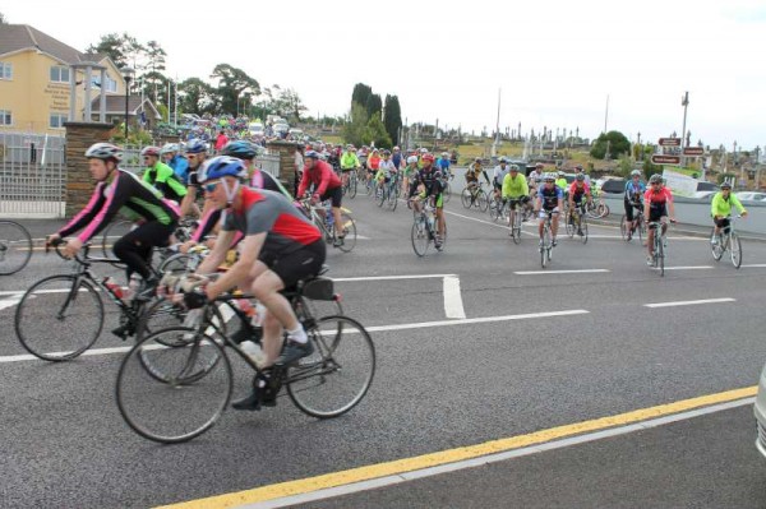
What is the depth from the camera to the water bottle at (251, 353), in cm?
516.4
